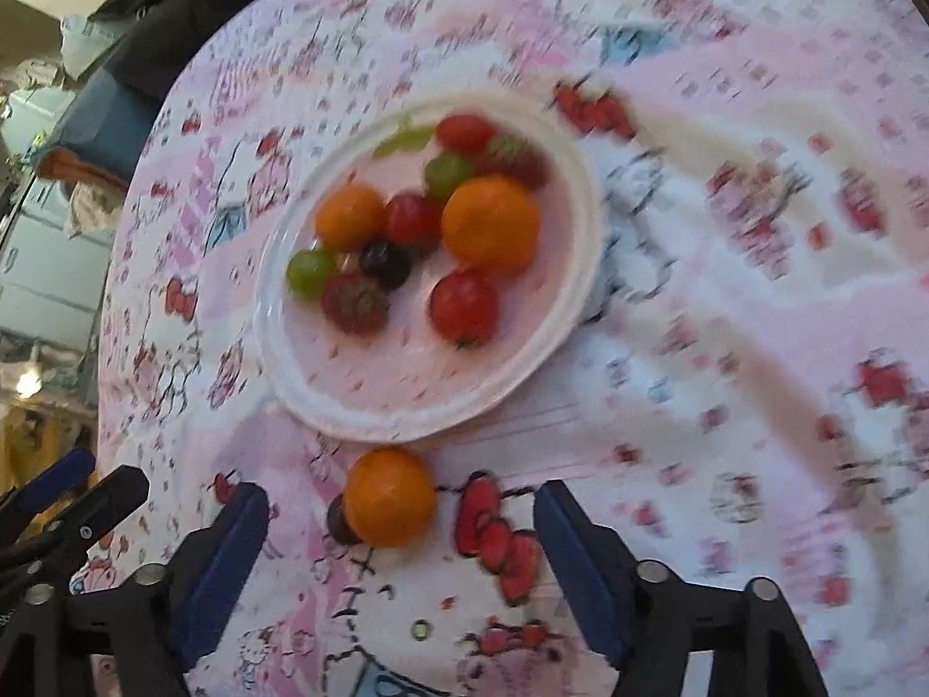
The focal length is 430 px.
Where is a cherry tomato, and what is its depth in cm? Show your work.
Pixel: (462, 307)
Edges: (463, 269), (463, 347)
Apparent span = 347 - 269 = 78 px
Physical span ≈ 3.3 cm
Depth = focal length × physical span / apparent span = 430 × 3.3 / 78 = 18.2 cm
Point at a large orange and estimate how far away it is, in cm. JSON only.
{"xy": [493, 219], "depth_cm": 16.3}
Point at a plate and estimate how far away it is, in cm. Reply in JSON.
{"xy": [401, 385], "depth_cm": 20.3}
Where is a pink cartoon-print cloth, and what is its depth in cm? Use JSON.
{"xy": [758, 400], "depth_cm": 10.7}
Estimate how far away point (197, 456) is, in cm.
25.9
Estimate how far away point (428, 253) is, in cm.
21.2
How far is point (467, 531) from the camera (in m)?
0.17
